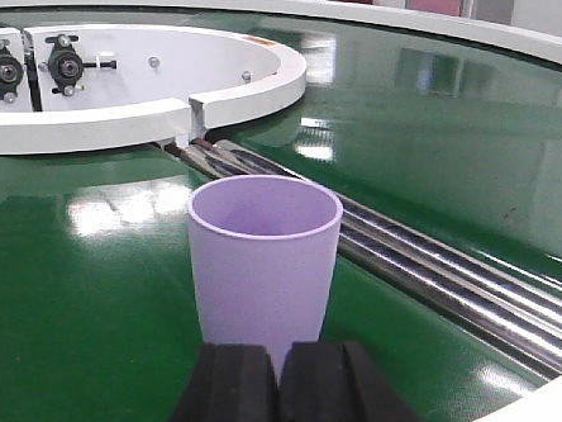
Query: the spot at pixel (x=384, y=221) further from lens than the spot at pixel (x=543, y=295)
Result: yes
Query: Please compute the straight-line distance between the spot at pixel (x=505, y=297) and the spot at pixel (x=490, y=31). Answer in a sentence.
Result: The segment joining the spot at pixel (x=505, y=297) and the spot at pixel (x=490, y=31) has a length of 101.4 cm.
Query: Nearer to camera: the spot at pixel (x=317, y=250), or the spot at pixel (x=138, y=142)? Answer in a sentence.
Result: Out of the spot at pixel (x=317, y=250) and the spot at pixel (x=138, y=142), closest to the camera is the spot at pixel (x=317, y=250).
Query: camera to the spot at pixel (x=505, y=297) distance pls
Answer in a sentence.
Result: The estimated depth of the spot at pixel (x=505, y=297) from the camera is 43.5 cm.
